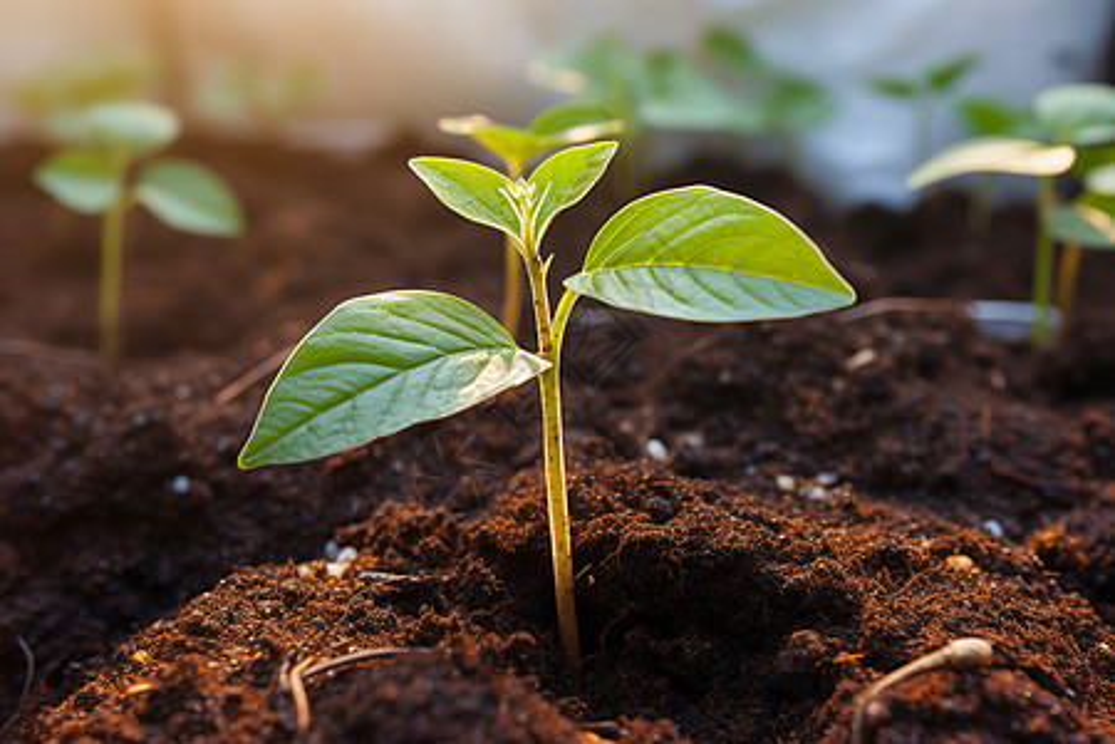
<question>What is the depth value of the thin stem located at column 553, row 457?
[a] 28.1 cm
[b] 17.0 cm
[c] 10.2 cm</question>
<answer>a</answer>
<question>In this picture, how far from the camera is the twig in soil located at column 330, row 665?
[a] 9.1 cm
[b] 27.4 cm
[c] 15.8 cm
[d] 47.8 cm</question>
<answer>b</answer>
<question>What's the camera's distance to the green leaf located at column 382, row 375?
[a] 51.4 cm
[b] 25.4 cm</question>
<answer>b</answer>
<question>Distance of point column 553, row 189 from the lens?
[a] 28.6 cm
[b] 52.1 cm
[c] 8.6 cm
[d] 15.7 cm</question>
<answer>a</answer>
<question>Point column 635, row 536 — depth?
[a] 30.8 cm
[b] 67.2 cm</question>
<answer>a</answer>
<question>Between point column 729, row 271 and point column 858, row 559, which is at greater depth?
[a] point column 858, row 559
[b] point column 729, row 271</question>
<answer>a</answer>
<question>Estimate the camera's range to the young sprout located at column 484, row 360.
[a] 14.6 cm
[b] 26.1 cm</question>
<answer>b</answer>
